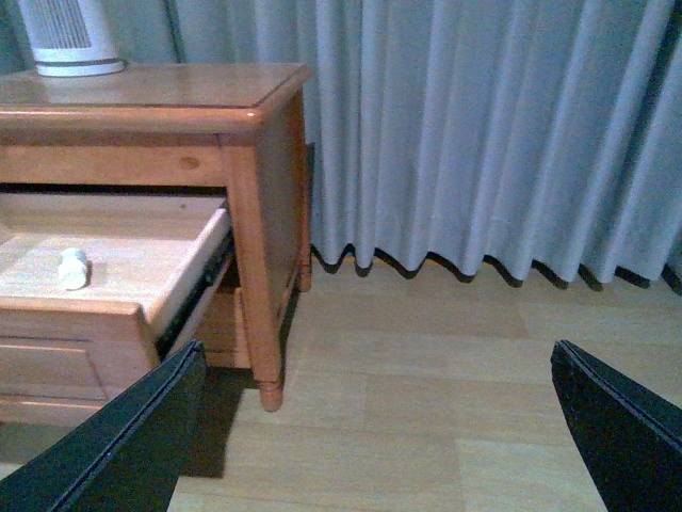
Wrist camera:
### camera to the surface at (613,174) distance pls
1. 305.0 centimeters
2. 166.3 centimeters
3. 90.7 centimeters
3. 90.7 centimeters

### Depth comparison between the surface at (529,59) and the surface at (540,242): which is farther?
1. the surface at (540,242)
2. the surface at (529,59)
1. the surface at (540,242)

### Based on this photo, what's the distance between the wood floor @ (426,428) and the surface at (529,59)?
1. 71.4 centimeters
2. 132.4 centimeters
1. 71.4 centimeters

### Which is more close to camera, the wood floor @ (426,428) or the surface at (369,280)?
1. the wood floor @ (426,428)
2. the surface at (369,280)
1. the wood floor @ (426,428)

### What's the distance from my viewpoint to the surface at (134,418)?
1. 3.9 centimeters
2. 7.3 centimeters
2. 7.3 centimeters

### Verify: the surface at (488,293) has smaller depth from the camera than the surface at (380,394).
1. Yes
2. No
2. No

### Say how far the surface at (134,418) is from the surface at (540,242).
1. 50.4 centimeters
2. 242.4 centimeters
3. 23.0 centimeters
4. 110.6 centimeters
4. 110.6 centimeters

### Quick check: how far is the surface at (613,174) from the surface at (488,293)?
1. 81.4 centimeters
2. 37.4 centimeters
2. 37.4 centimeters

